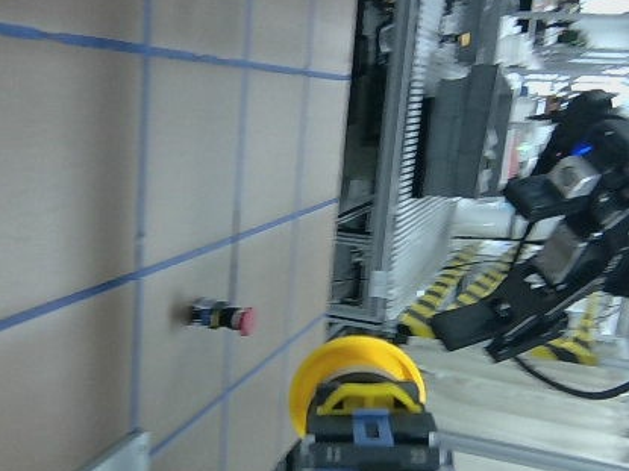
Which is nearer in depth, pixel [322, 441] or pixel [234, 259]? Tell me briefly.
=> That's pixel [322, 441].
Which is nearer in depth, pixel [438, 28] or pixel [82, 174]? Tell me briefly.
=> That's pixel [82, 174].
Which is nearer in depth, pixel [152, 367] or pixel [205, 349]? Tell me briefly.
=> That's pixel [152, 367].
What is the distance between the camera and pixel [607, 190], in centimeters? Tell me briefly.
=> Pixel [607, 190] sits about 33.1 centimeters away.
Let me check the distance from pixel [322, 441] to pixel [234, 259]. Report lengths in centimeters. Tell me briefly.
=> That's roughly 87.5 centimeters.
